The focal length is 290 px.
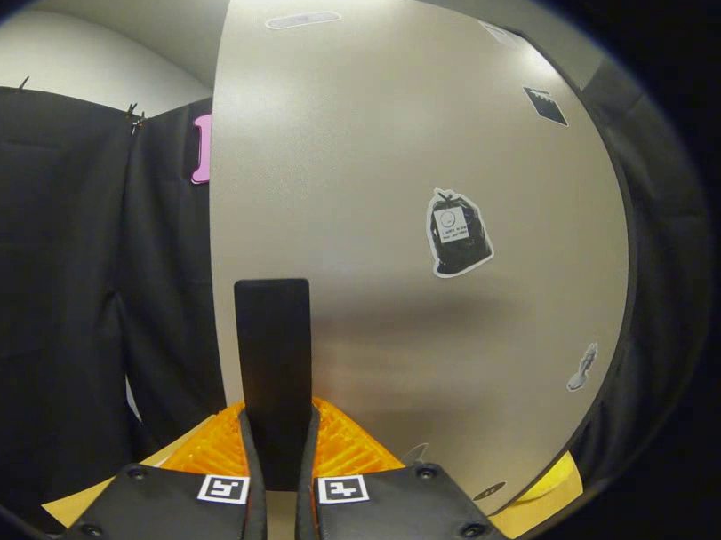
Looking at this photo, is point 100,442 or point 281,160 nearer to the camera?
point 281,160

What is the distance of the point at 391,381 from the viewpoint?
16.2 centimetres

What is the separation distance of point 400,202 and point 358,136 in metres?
0.055

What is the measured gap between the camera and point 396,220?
0.164 m

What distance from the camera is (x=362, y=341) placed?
15.9 centimetres

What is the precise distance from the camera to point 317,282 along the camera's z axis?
0.154m

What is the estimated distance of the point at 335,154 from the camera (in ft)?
0.522

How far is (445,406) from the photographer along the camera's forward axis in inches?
6.59

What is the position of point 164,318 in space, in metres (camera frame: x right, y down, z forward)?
(-0.644, 0.188, 0.759)

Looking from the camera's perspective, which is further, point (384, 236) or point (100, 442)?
point (100, 442)

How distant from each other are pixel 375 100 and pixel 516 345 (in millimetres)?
214

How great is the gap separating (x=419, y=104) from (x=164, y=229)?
36.64 inches

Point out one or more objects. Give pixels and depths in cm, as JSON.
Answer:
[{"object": "dark door handle", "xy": [274, 352], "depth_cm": 11.5}, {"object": "cabinet door", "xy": [421, 218], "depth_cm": 16.7}, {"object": "bag-shaped sticker", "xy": [458, 234], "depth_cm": 17.0}]

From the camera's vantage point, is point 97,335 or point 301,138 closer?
point 301,138

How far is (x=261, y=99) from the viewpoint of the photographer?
152 mm

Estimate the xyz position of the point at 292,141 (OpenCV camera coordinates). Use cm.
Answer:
(-3.7, -9.1, 15.4)

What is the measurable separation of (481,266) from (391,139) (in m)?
0.107

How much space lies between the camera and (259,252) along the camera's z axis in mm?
149
